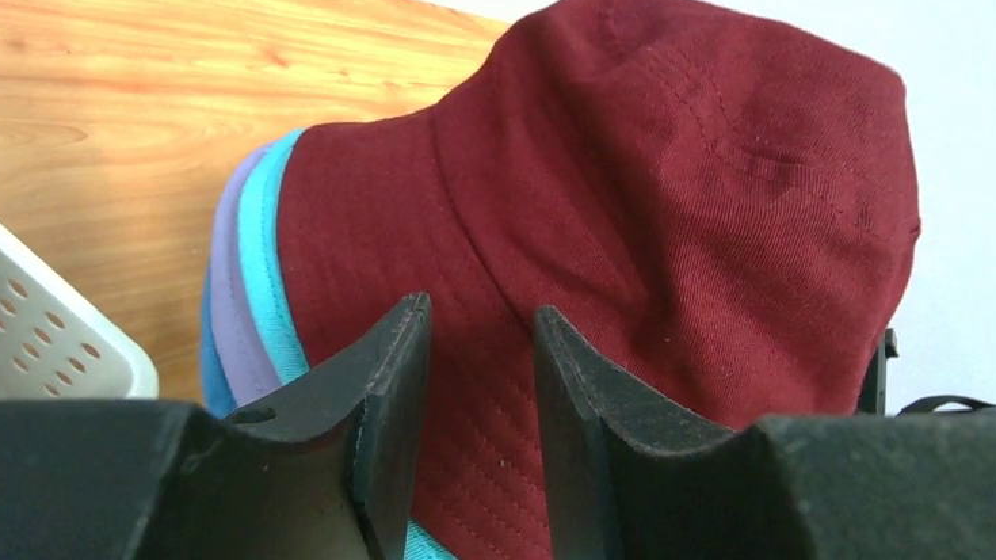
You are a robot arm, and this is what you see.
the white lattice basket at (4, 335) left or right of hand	left
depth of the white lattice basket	20.8 cm
